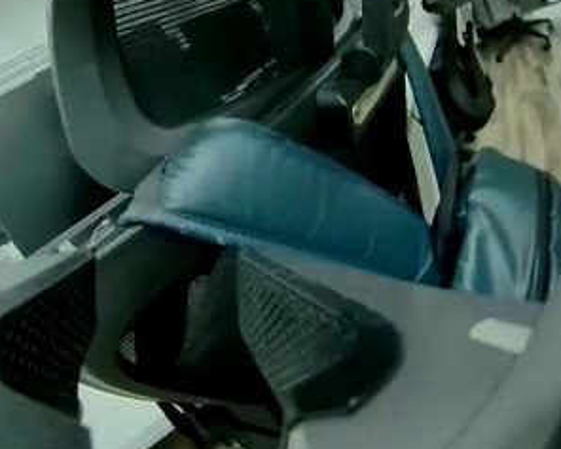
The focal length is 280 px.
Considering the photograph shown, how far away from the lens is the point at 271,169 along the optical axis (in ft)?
0.450

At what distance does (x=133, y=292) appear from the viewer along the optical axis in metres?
0.128

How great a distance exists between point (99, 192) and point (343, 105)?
48.9 centimetres

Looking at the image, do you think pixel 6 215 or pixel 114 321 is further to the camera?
pixel 6 215

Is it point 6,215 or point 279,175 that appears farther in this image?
point 6,215

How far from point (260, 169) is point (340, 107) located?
0.073 m

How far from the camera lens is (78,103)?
0.119m

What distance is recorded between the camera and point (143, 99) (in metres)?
0.144

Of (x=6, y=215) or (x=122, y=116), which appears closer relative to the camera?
(x=122, y=116)

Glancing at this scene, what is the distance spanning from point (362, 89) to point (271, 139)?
0.267 feet

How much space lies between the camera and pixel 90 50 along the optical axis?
10.4cm

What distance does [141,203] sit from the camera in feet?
0.426

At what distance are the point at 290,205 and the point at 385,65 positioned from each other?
0.108m

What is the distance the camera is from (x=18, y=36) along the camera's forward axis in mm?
1646

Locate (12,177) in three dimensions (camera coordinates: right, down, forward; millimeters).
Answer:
(-459, -47, 358)

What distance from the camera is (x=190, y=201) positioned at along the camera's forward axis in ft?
0.410

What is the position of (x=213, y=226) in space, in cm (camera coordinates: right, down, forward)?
(-2.9, 0.2, 12.9)

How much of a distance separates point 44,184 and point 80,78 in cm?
42.8

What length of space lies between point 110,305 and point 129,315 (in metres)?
0.011

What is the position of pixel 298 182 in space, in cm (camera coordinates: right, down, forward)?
(0.9, -2.0, 14.3)

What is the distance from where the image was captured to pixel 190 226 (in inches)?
4.88
